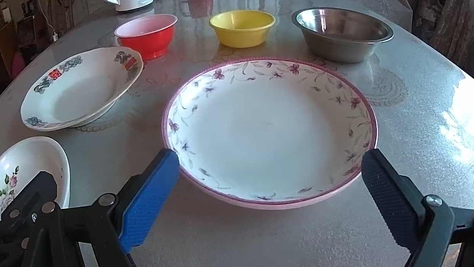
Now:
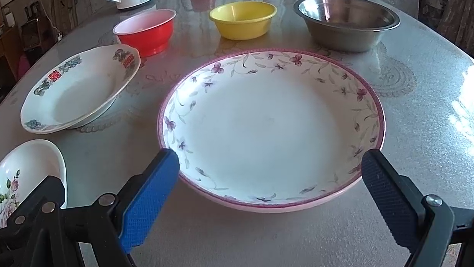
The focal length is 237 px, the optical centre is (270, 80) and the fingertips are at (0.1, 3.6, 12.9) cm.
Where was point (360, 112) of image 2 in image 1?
[354, 119]
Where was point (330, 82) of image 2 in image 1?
[326, 90]
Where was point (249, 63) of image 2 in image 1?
[248, 70]
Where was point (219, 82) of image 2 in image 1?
[220, 88]
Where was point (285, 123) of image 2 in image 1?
[283, 128]
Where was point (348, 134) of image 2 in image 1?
[343, 139]
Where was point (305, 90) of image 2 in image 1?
[302, 98]
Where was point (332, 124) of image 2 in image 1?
[328, 130]
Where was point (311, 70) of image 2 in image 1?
[307, 79]
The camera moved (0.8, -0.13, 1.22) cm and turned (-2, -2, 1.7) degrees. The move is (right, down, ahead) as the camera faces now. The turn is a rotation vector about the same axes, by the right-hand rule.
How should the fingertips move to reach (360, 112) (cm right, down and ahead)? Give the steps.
Same point in image 1: (354, 119)
Lens distortion: small
With the camera's turn undone = (354, 119) rotated by (2, 2, -1.7) degrees = (364, 108)
Parallax in x = 364 - 360 = 4 px, too small to triangulate
Depth ~ 21.5 cm
Right of the camera ~ 8.8 cm
Down from the camera ~ 3.0 cm
Offset = (right, down, depth) - fingertips = (8.8, 3.0, 21.5) - (0.1, 3.6, 12.9) = (8.7, -0.6, 8.6) cm
Would closing now pinch that exact spot? no
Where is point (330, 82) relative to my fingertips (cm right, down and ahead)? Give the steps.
Same point in image 1: (326, 90)
Lens distortion: small
With the camera's turn undone = (326, 90) rotated by (2, 2, -1.7) degrees = (335, 80)
Parallax in x = 335 - 330 = 5 px, too small to triangulate
Depth ~ 25.8 cm
Right of the camera ~ 6.8 cm
Down from the camera ~ 0.1 cm
Offset = (right, down, depth) - fingertips = (6.8, 0.1, 25.8) - (0.1, 3.6, 12.9) = (6.7, -3.5, 12.9) cm
Would closing now pinch that exact spot? no
